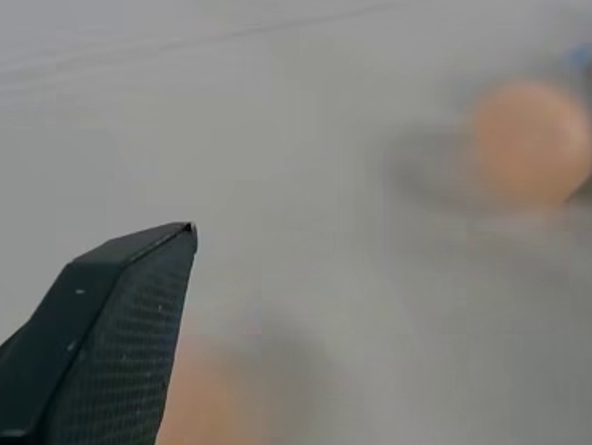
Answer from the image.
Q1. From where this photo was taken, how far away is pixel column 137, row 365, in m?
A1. 0.079 m

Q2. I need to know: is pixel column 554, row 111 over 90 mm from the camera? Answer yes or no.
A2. yes

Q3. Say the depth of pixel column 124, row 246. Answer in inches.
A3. 3.4 in

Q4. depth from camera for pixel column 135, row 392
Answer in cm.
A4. 7.9 cm

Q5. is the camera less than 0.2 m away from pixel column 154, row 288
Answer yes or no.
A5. yes

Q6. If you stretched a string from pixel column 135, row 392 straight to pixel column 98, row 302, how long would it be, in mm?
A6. 14 mm

